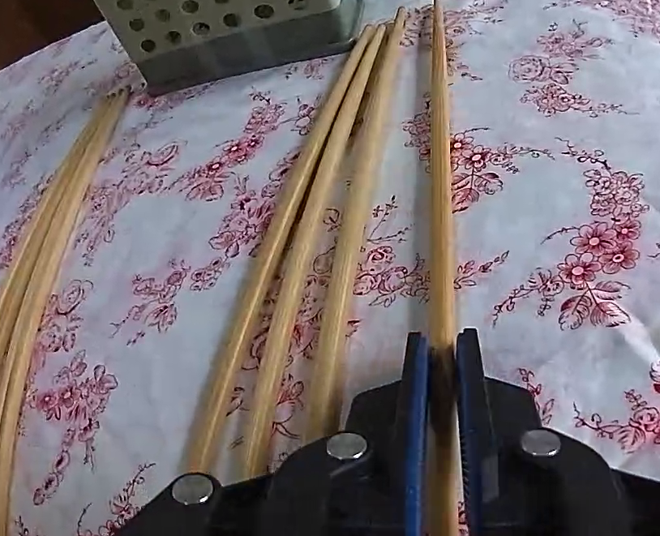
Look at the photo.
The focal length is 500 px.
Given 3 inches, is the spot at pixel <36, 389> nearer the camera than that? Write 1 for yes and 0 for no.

0

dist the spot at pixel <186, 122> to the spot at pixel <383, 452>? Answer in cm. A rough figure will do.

Estimated: 20 centimetres.

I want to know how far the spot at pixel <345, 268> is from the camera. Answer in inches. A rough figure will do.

I'd say 6 inches.

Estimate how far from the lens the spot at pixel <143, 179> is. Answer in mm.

222 millimetres.

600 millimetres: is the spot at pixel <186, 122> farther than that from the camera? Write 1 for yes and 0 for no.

0

